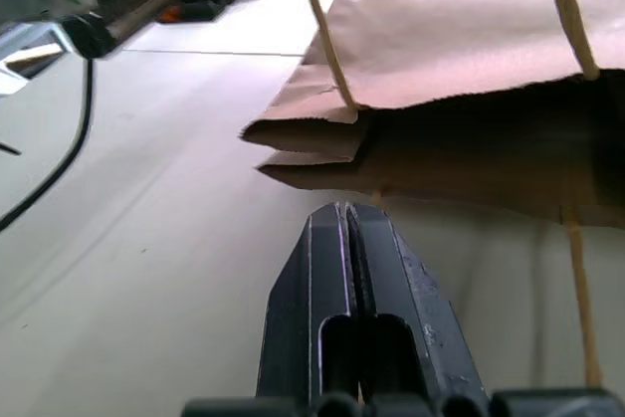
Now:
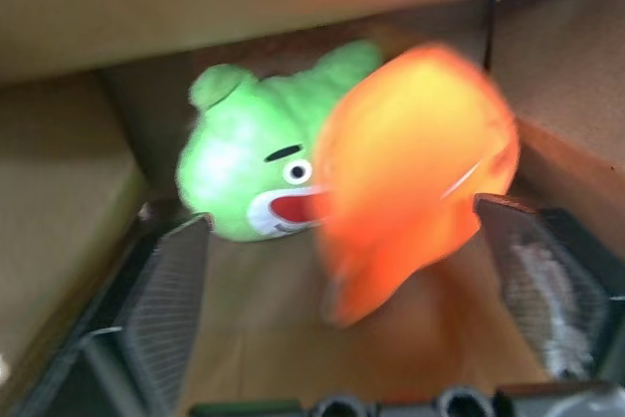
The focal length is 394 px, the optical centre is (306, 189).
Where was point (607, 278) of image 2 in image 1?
on the gripper
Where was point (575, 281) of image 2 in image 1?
out of view
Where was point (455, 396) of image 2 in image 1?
on the gripper
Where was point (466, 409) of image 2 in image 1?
on the gripper
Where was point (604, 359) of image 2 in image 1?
on the gripper
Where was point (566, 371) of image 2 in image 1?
on the gripper
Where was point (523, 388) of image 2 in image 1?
on the gripper
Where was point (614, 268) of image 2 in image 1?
on the gripper
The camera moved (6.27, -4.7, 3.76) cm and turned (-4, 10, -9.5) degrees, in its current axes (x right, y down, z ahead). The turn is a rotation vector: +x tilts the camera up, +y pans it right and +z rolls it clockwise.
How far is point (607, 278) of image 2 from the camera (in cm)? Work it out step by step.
In image 1: it moves with the camera, so can't triangulate
Depth ≈ 6.6 cm
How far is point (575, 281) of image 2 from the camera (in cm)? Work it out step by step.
In image 1: out of view, so can't triangulate
Depth ≈ 7.0 cm
